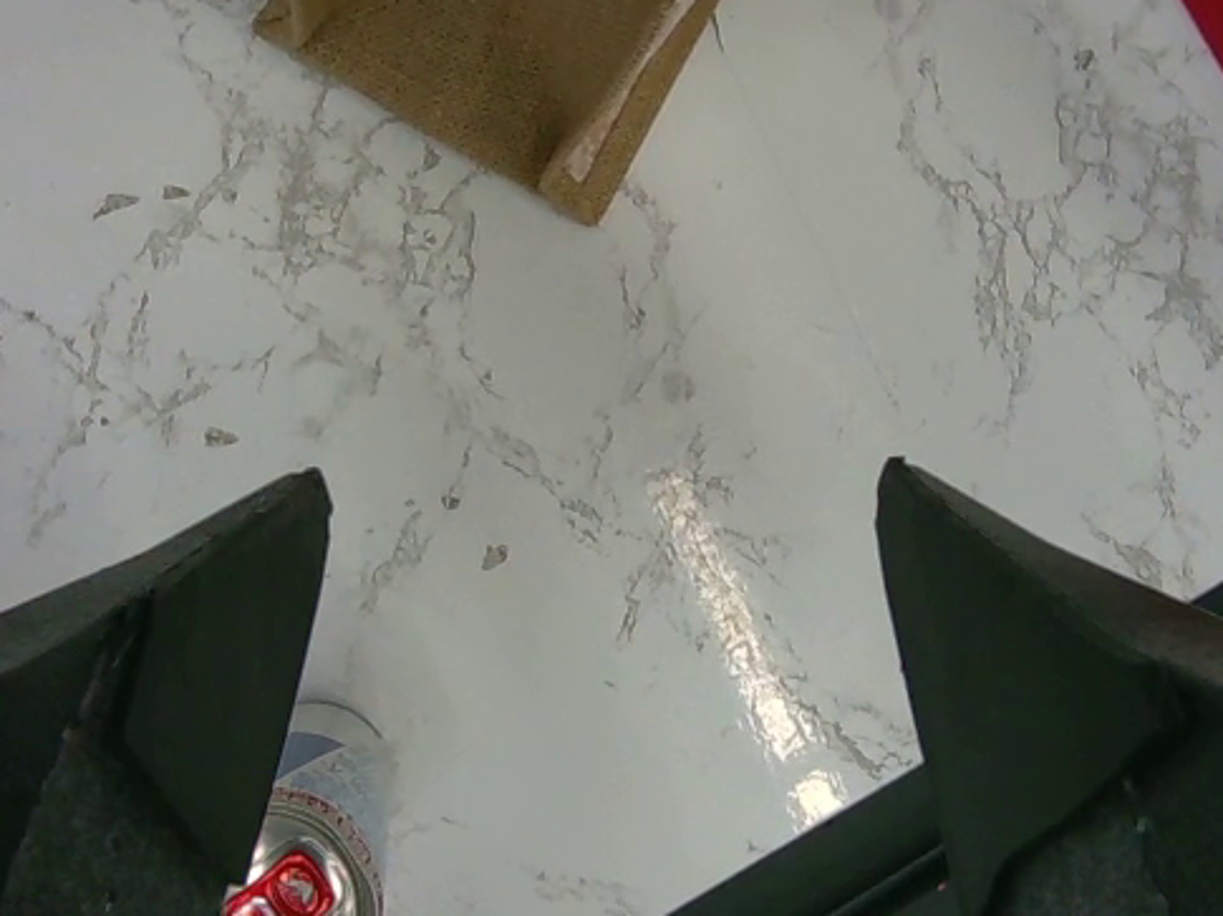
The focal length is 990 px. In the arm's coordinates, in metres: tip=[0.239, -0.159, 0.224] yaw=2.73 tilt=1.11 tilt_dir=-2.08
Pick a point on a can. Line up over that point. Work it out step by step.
Can: at (306, 909)
Spot straight below the gripper: (494, 549)
Offset right in the picture ≈ -0.046 m
Offset up in the picture ≈ -0.079 m
Picture right, in the arm's axes = (cos(yaw), sin(yaw)) = (cos(2.73), sin(2.73)) = (-0.916, 0.400)
Picture up, in the arm's axes = (-sin(yaw), cos(yaw)) = (-0.400, -0.916)
Move = offset right × picture right + offset up × picture up = -0.046 × (-0.916, 0.400) + (-0.079) × (-0.400, -0.916) = (0.074, 0.054) m
Target = tip + move = (0.239, -0.159) + (0.074, 0.054) = (0.313, -0.105) m
Distance to move = √(0.074² + 0.054²) = 0.092 m
Already lined up (within 0.02 m)? 0.092 ≥ 0.02, so no
